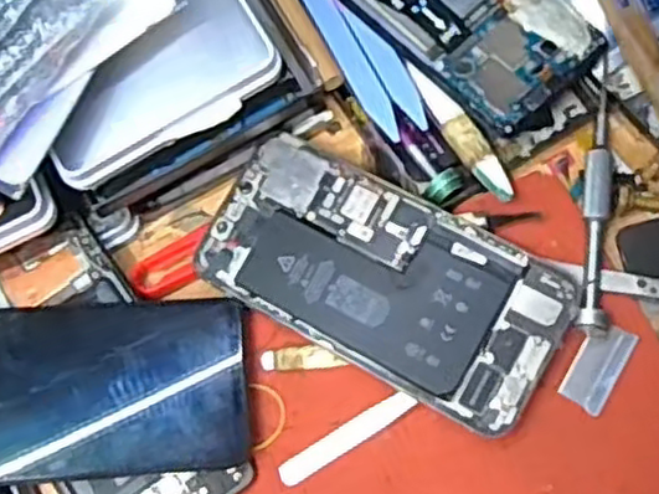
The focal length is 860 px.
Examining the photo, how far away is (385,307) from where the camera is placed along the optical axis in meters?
0.37

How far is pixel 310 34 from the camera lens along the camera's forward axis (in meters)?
0.40

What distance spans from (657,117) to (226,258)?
0.21 m

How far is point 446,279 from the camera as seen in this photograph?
367 mm

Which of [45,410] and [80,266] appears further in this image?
[80,266]

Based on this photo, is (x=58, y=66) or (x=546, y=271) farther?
(x=546, y=271)

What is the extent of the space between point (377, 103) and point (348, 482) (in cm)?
16.7

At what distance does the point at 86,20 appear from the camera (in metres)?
0.32

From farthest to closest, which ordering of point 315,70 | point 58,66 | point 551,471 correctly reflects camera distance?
point 315,70
point 551,471
point 58,66

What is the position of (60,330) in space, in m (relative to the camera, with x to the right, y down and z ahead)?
(-0.113, 0.035, 0.362)

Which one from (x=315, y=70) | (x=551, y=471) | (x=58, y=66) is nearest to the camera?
(x=58, y=66)

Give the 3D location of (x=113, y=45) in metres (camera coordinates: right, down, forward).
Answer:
(-0.084, -0.078, 0.333)

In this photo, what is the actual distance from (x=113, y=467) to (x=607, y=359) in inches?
8.27

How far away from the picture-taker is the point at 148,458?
0.35 metres

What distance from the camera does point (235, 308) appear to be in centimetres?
37.7

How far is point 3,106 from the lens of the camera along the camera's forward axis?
307 millimetres

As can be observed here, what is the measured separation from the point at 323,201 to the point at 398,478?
123mm

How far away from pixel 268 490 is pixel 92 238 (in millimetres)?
136

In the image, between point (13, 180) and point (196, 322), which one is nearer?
point (13, 180)

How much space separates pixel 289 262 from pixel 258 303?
2.3cm

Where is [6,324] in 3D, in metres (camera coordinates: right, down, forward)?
(-0.135, 0.032, 0.359)

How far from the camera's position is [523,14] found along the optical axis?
0.40 metres

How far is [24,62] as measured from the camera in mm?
301
